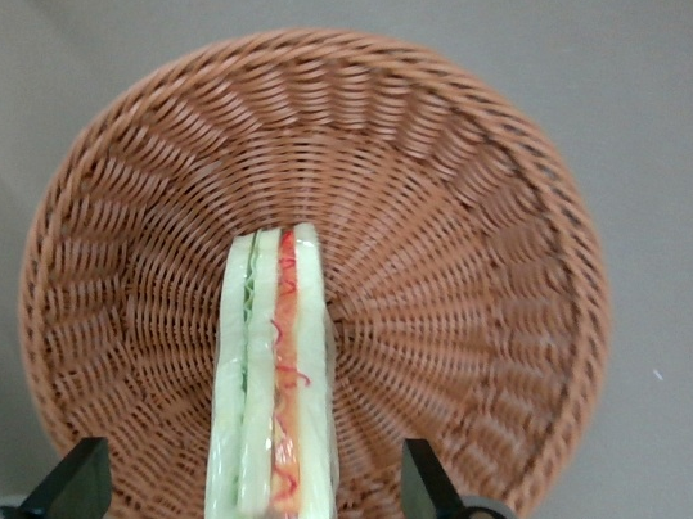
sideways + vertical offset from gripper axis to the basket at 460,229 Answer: 103 millimetres to the right, 65 millimetres up
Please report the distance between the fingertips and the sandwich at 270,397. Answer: Around 46 millimetres
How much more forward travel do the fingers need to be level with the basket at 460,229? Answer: Around 123 millimetres
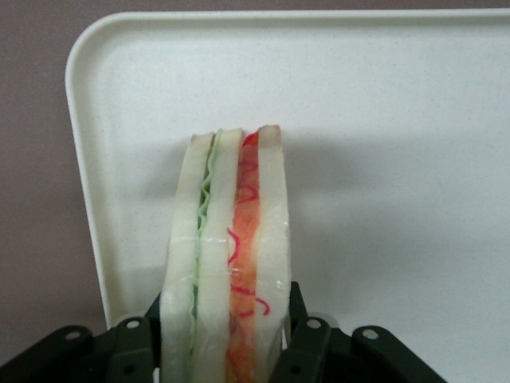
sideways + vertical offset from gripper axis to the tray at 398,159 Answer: 93 millimetres to the right, 70 millimetres up
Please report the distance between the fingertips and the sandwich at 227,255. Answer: Around 56 millimetres
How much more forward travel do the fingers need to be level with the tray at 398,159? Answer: Around 22 millimetres
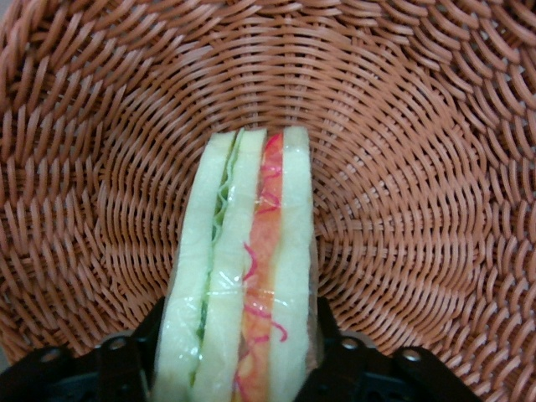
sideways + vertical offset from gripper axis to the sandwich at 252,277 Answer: 6 millimetres to the right, 38 millimetres up
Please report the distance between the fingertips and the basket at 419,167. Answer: Around 112 millimetres
